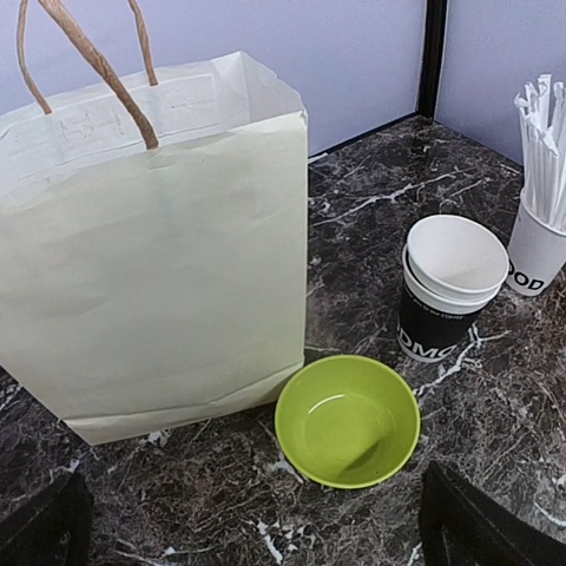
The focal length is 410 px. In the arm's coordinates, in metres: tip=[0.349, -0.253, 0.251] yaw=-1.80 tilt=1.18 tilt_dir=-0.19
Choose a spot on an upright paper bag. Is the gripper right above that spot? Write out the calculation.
Upright paper bag: pixel (132, 258)
Going straight down, the gripper lands at: (279, 562)
Gap right in the picture ≈ -0.061 m
Gap up in the picture ≈ 0.118 m
Picture right, in the arm's axes = (cos(yaw), sin(yaw)) = (cos(-1.80), sin(-1.80)) = (-0.227, -0.974)
Picture up, in the arm's axes = (-sin(yaw), cos(yaw)) = (0.974, -0.227)
Move = gap right × picture right + gap up × picture up = -0.061 × (-0.227, -0.974) + 0.118 × (0.974, -0.227) = (0.129, 0.033) m
New position = tip + move = (0.349, -0.253) + (0.129, 0.033) = (0.478, -0.220) m
Length of the move = √(0.129² + 0.033²) = 0.133 m
Lined up (within 0.02 m)? 0.133 ≥ 0.02, so no
